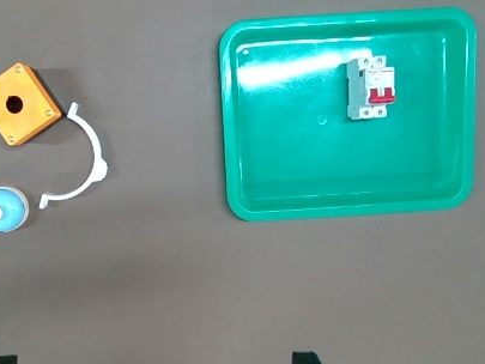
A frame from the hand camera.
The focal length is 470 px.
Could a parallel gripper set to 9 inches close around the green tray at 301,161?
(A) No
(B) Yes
A
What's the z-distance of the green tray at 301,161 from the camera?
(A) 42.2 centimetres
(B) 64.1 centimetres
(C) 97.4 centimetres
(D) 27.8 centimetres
B
